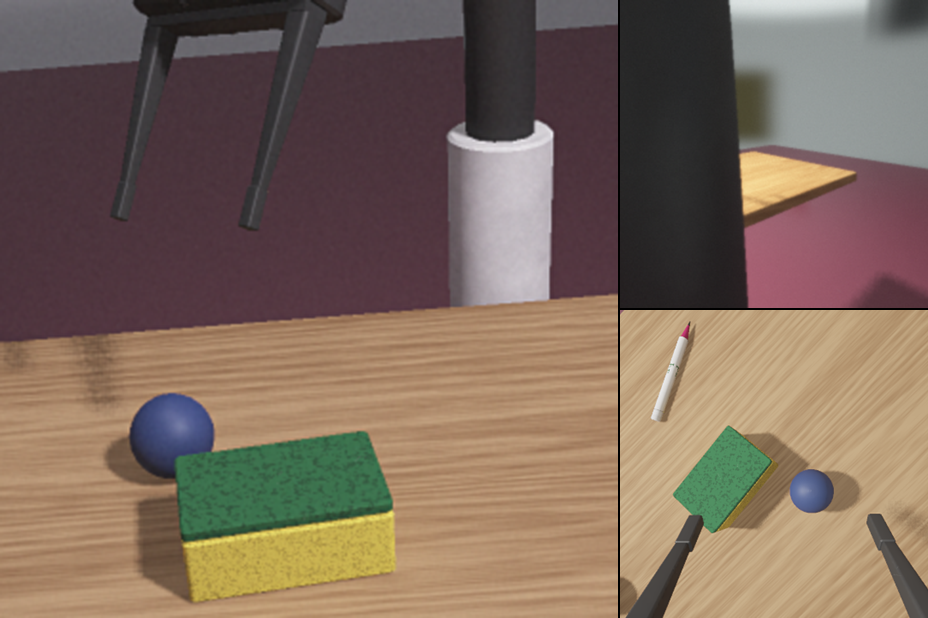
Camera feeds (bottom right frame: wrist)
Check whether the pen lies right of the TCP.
Nope.
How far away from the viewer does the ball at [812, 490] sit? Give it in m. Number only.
0.213
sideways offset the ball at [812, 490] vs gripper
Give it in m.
right 0.025
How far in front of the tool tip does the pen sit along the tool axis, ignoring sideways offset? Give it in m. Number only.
0.211
